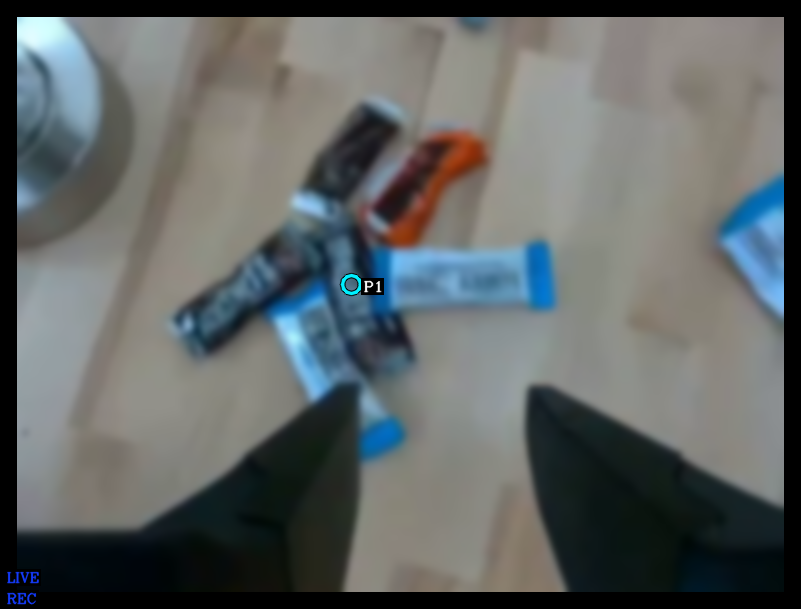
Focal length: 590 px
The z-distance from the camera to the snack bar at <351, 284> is 11.7 inches.
